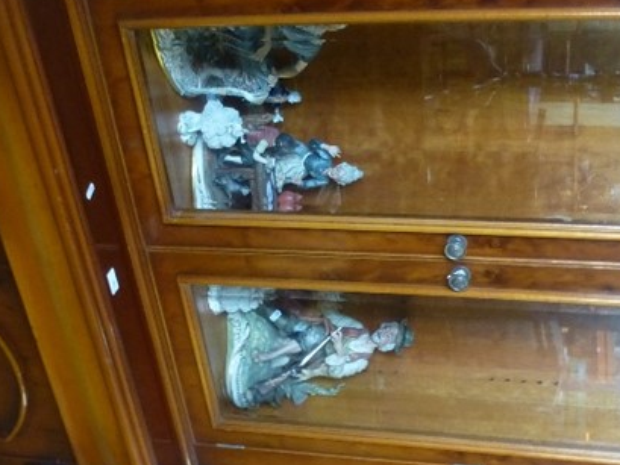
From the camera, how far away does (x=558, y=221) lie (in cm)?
88

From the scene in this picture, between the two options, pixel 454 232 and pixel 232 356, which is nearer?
pixel 454 232

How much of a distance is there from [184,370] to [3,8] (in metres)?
0.48

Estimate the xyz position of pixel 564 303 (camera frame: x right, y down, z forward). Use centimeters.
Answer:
(28, 8, 99)

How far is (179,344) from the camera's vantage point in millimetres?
1078

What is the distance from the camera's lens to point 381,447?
108 cm

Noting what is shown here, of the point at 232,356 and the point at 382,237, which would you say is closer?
the point at 382,237

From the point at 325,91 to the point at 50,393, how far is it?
1.61 feet

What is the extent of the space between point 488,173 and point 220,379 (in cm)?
42

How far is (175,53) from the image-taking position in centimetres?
97

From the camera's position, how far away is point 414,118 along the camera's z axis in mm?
1061

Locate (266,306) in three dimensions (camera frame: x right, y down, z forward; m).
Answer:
(-0.05, 0.09, 1.12)

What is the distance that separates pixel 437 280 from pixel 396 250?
56mm

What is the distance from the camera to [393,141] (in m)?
1.06

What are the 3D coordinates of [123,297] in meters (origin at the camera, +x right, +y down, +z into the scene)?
(-0.21, 0.07, 1.03)

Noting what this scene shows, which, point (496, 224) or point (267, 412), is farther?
point (267, 412)

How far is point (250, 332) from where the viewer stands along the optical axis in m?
1.14

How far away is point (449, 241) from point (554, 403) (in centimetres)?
30

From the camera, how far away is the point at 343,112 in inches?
42.4

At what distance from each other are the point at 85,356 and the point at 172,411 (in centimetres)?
15

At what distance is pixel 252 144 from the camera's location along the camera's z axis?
1.06 m
